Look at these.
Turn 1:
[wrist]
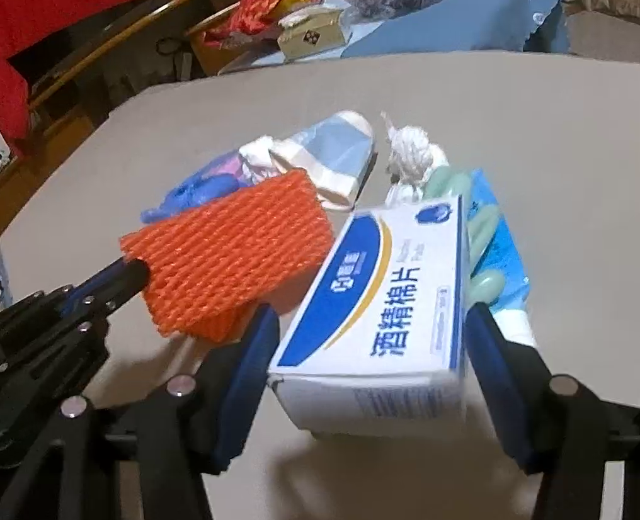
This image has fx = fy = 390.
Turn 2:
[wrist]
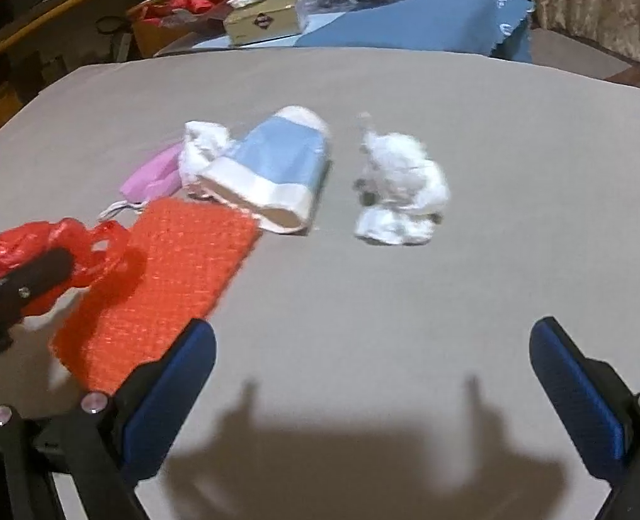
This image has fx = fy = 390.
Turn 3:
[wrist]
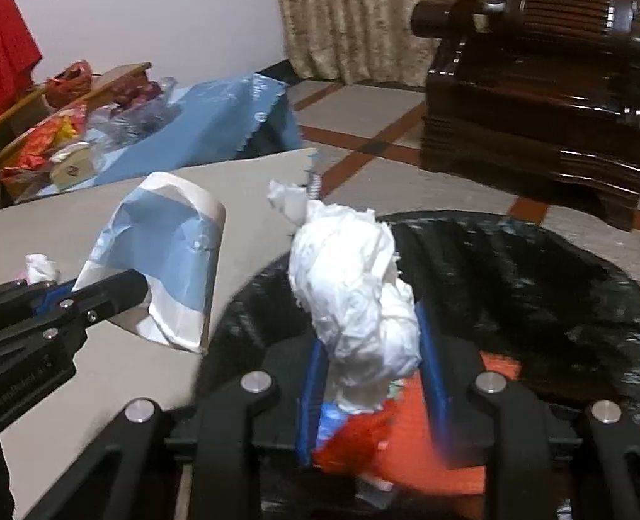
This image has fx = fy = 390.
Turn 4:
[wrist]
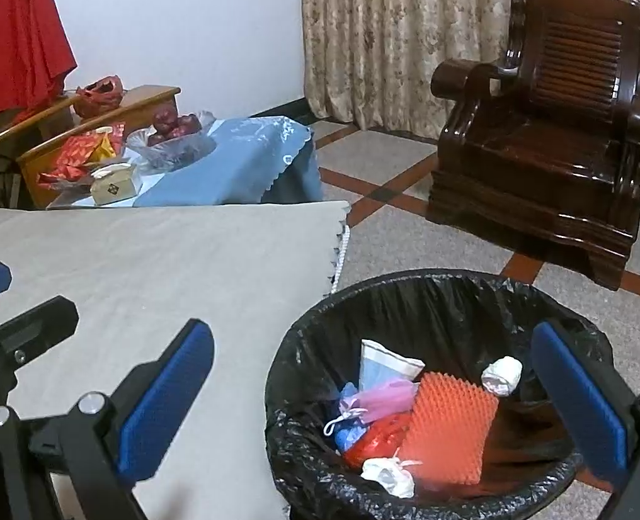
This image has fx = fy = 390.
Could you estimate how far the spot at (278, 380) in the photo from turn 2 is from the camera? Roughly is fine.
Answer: approx. 19 centimetres
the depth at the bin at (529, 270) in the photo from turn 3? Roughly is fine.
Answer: approx. 33 centimetres
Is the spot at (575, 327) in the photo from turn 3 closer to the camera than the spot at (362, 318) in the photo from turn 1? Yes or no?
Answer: no
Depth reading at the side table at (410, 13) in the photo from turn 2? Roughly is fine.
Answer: approx. 53 centimetres
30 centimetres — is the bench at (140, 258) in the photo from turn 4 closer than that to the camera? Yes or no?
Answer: no
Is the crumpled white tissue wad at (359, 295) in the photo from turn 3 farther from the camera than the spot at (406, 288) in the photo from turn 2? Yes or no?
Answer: no
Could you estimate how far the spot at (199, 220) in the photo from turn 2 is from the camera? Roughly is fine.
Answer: approx. 25 centimetres
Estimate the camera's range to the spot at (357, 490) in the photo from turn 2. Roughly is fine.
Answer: approx. 15 centimetres
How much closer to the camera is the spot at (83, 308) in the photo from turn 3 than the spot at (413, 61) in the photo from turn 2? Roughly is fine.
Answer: 24 centimetres
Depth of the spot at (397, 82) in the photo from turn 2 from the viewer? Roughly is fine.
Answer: approx. 36 centimetres
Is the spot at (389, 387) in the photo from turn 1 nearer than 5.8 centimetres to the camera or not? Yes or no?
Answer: no
